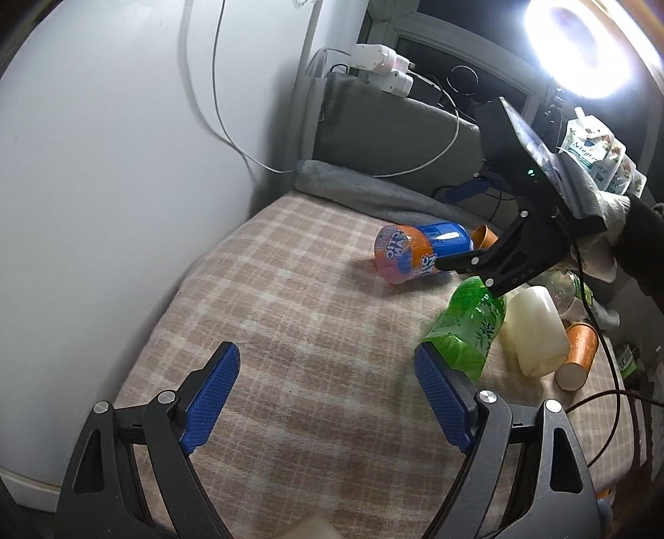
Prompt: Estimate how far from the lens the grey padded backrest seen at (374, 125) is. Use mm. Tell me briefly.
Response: About 352 millimetres from the camera.

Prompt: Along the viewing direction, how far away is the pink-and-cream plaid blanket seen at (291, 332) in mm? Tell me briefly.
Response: The pink-and-cream plaid blanket seen at (291, 332) sits about 212 millimetres away.

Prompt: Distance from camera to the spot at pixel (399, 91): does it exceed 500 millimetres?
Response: No.

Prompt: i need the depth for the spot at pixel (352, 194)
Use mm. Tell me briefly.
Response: Its depth is about 373 millimetres.

